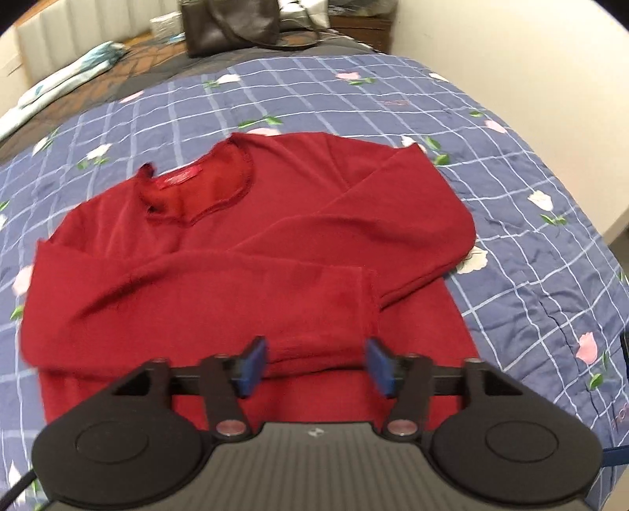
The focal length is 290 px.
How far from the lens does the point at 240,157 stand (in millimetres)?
295

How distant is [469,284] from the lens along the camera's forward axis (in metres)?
0.242

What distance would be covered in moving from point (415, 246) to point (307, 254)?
0.097 m

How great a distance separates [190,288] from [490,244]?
0.956 feet

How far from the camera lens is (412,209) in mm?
272

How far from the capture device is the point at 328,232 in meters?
0.252

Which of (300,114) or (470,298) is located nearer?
(470,298)

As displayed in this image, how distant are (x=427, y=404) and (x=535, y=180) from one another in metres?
0.457

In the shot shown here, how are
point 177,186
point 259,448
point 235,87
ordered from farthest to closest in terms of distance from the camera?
point 235,87 → point 177,186 → point 259,448

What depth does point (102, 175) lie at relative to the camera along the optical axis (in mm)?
291

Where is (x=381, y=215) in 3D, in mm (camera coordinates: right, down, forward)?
(60, -53, 267)

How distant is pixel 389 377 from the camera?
0.095 metres

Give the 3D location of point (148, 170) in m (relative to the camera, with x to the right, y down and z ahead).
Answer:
(-0.192, -0.116, 0.277)

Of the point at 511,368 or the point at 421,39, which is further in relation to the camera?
the point at 421,39

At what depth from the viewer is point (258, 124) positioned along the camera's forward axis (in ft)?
1.137

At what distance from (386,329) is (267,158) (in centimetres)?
21.7

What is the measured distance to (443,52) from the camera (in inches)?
44.18

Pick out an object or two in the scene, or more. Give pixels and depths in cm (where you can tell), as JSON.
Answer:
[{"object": "brown handbag", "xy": [232, 23]}, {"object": "light towel", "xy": [66, 79]}, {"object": "wall", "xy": [530, 59]}, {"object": "padded headboard", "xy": [79, 43]}, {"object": "blue checked bedspread", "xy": [511, 244], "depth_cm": 27.5}]
